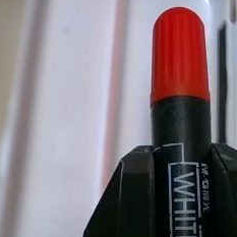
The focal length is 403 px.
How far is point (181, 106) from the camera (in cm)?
11.3
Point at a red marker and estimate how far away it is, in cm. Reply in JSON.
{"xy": [178, 86], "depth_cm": 11.6}
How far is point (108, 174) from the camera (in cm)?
16.3
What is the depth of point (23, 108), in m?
0.16
